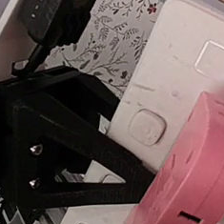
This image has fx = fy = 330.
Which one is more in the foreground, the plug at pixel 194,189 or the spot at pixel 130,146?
The plug at pixel 194,189, it seems.
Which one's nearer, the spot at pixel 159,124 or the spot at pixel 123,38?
The spot at pixel 159,124 is the nearer one.
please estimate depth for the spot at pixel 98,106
That's 7.8 in.
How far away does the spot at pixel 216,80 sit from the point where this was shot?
The camera is 5.2 in from the spot at pixel 216,80.
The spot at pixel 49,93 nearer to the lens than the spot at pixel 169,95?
no
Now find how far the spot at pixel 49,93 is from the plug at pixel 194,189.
The distance is about 4.5 in.
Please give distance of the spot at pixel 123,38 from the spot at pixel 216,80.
About 13.8 in, straight-line.
